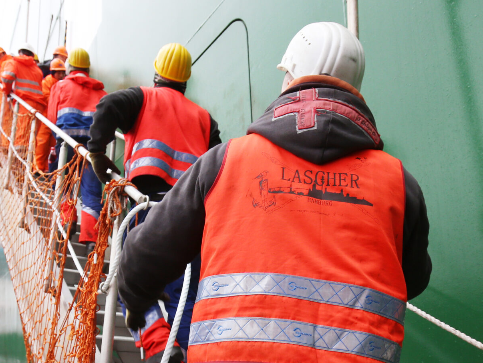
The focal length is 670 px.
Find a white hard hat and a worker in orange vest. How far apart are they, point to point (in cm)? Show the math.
White hard hat: at (325, 53), depth ≈ 176.7 cm
Worker in orange vest: at (153, 173), depth ≈ 309.6 cm
Offset in the image plane ≈ 65.2 cm
Depth offset = 309.6 - 176.7 = 132.9 cm
Straight-line distance = √(offset in the image plane² + depth offset²) = √(65.2² + 132.9²) = 148.0 cm
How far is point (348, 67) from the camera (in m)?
1.787
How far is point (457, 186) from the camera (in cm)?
230.6
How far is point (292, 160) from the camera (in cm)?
154.7
